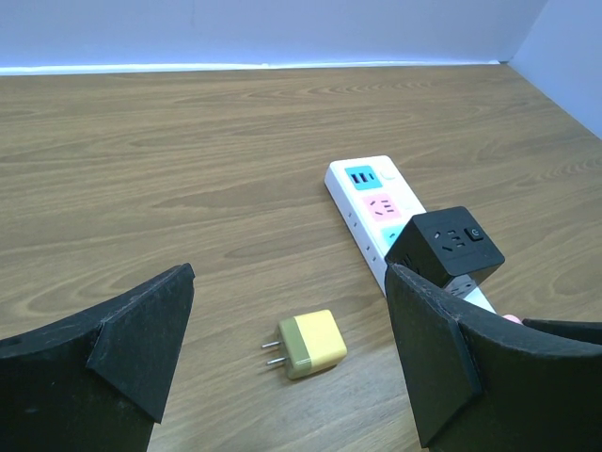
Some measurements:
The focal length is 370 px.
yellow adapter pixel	[310, 344]
